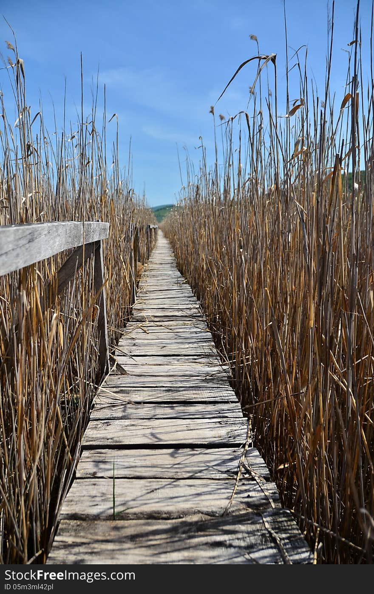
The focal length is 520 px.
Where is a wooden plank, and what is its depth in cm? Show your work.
Pixel: (184, 541)
Opposite edges: (54, 545), (304, 540)
Size in the image = √((304 − 54)² + (545 − 540)²) = 250 px
Physical size ≈ 85.6 cm
Depth = focal length × physical size / size in the image = 520 × 85.6 / 250 = 178.0 cm
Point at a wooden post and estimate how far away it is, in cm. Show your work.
Pixel: (101, 309)
Opposite edges: (98, 241), (101, 378)
Size in the image = √((101 − 98)² + (378 − 241)²) = 137 px
Physical size ≈ 83.2 cm
Depth = focal length × physical size / size in the image = 520 × 83.2 / 137 = 315.8 cm
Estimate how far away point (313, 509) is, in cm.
194.9
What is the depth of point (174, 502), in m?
1.98
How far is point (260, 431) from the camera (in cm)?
258.5
